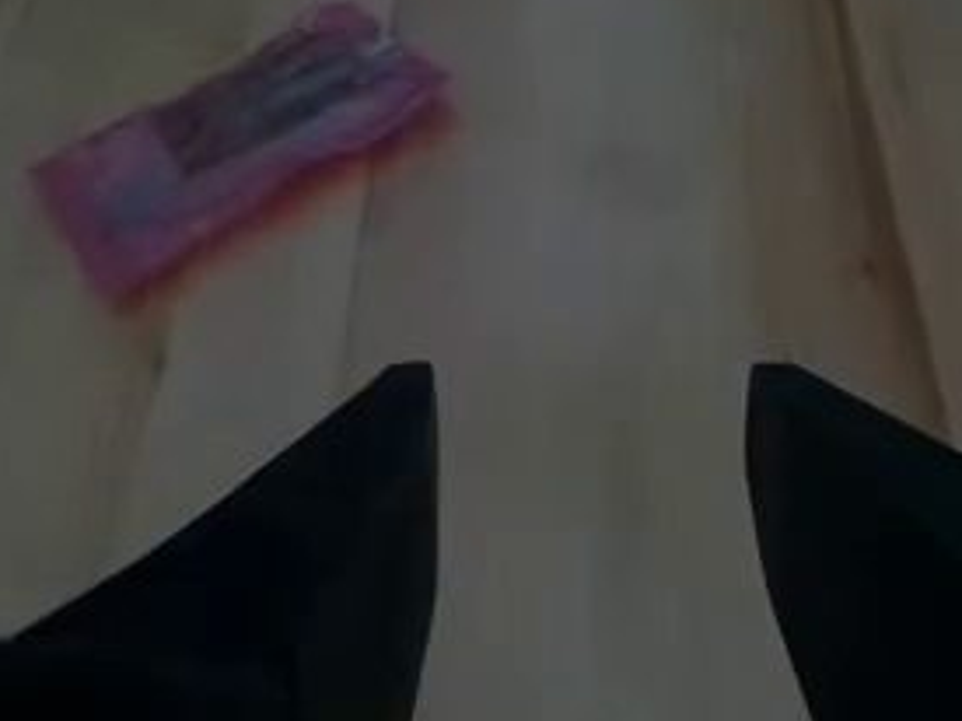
Q: What is the real-world size of the small shiny red candy packet at its longest in cm?
A: 11.0
